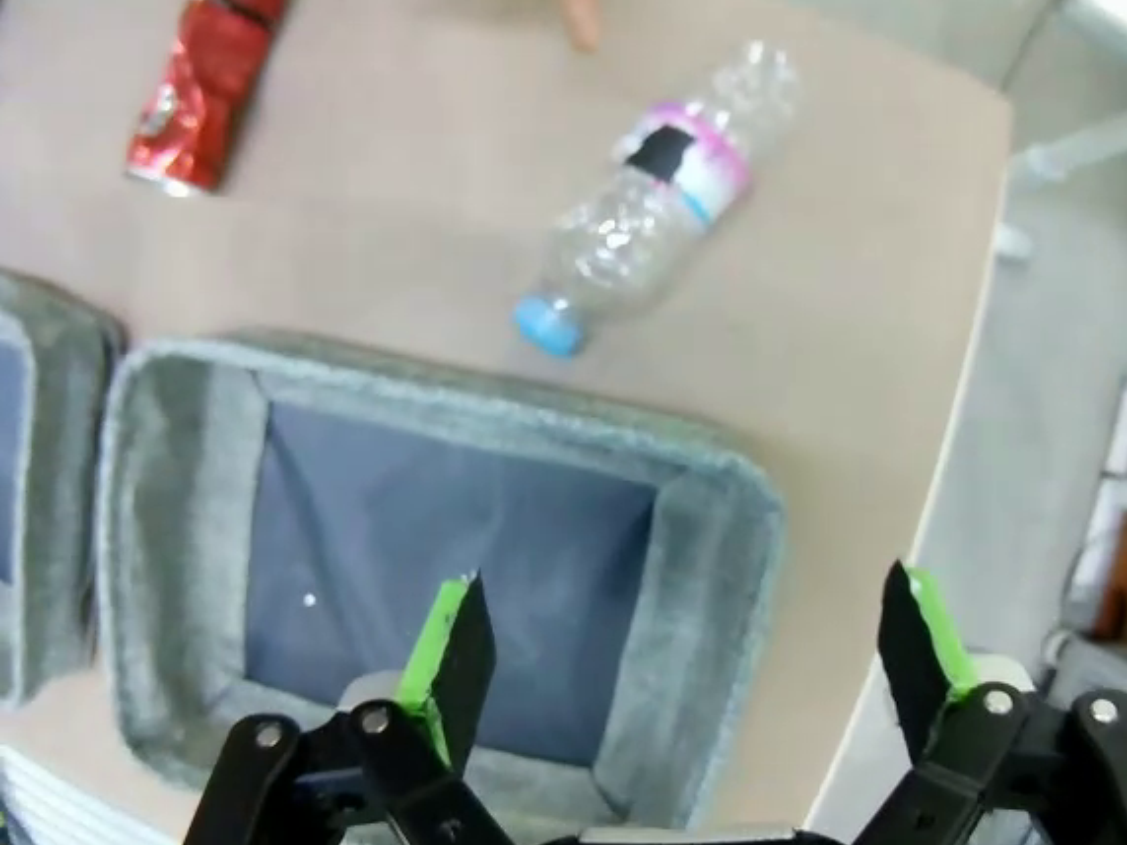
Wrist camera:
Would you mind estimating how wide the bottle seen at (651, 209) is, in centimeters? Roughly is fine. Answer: 5 cm
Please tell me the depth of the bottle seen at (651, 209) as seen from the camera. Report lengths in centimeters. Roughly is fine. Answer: 30 cm
